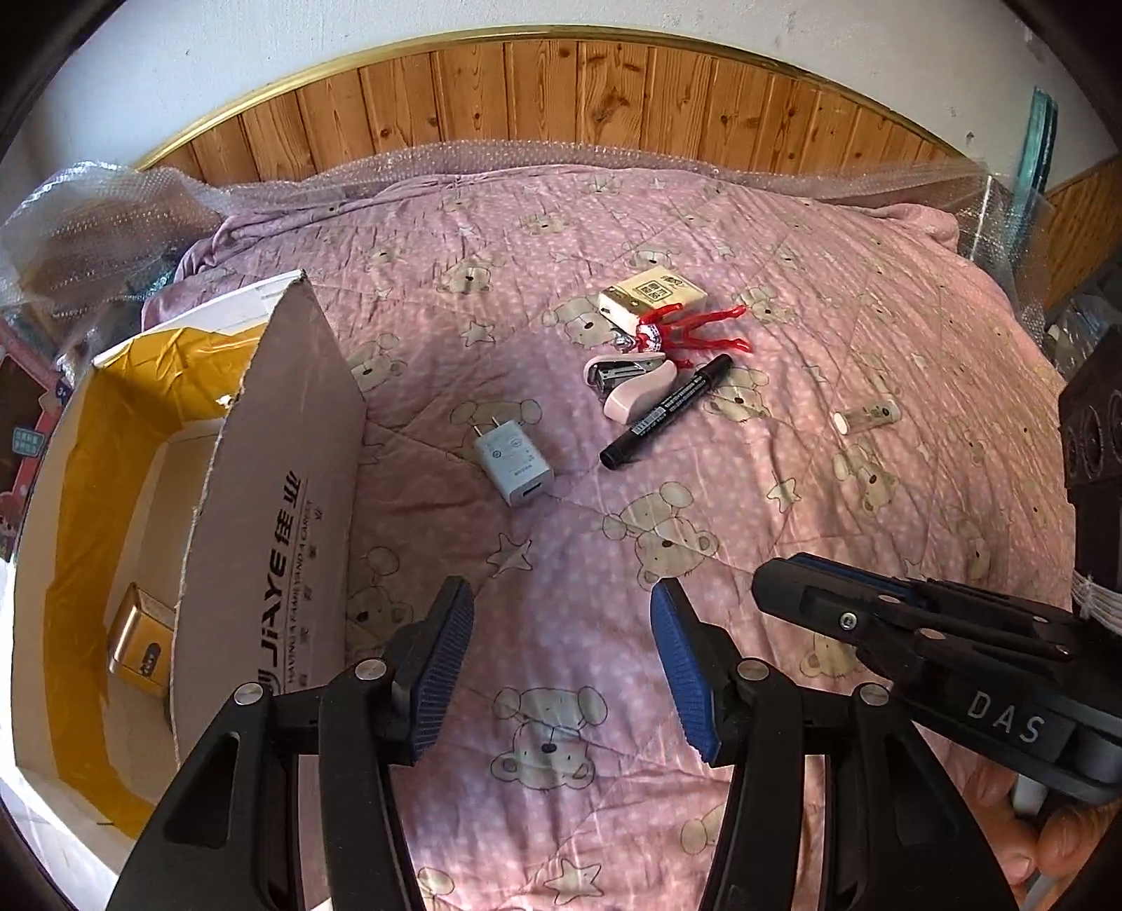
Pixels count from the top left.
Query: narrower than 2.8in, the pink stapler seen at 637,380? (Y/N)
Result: Y
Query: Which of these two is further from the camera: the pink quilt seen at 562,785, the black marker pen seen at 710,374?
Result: The black marker pen is more distant.
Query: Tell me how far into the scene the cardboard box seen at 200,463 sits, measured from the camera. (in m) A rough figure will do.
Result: 0.26m.
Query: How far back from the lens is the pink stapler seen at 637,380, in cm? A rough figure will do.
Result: The pink stapler seen at 637,380 sits about 27cm away.
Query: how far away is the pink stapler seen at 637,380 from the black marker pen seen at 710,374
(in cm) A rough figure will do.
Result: I'd say 6cm.
